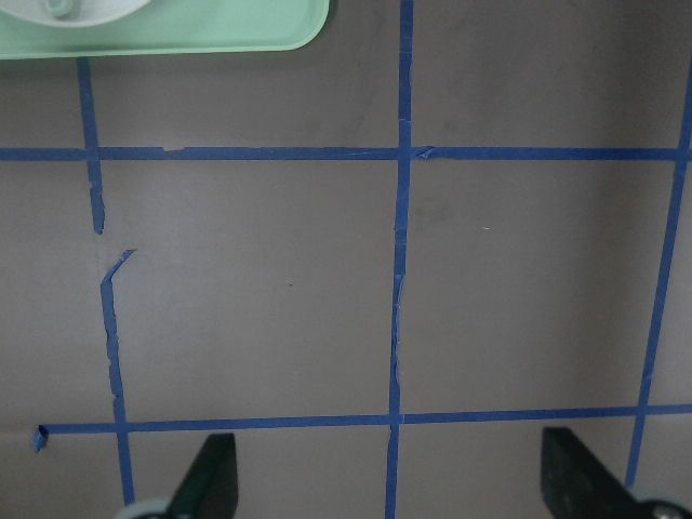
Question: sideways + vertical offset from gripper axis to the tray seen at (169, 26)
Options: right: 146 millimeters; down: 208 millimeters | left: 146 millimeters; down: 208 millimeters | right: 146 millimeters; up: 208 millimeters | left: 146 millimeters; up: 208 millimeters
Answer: left: 146 millimeters; up: 208 millimeters

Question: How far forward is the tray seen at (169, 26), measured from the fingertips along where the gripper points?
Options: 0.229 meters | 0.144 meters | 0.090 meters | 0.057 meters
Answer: 0.229 meters

